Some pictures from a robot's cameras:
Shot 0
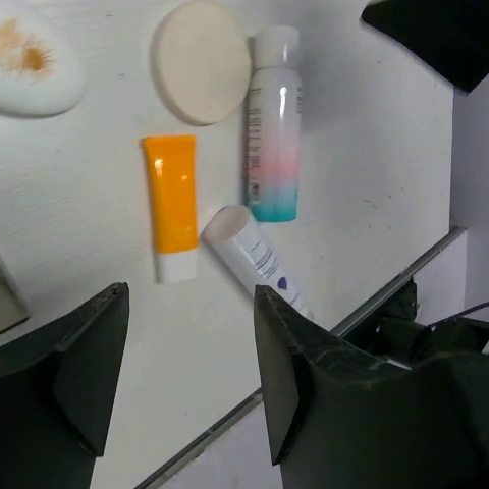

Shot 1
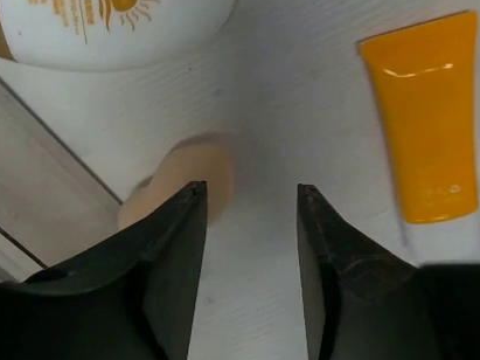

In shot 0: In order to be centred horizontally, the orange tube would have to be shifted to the right.
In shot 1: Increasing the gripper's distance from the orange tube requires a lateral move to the left.
